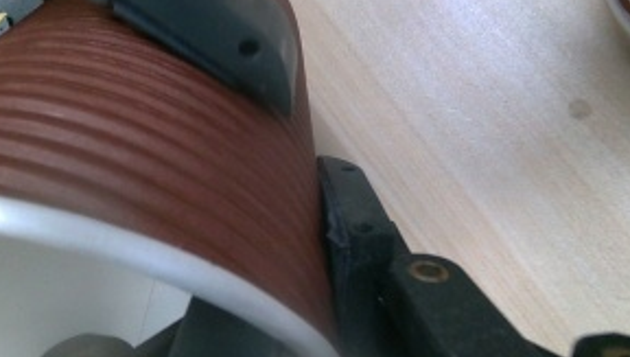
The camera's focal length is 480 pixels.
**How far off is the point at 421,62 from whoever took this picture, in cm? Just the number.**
17.8

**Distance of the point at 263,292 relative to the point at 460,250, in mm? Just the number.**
118

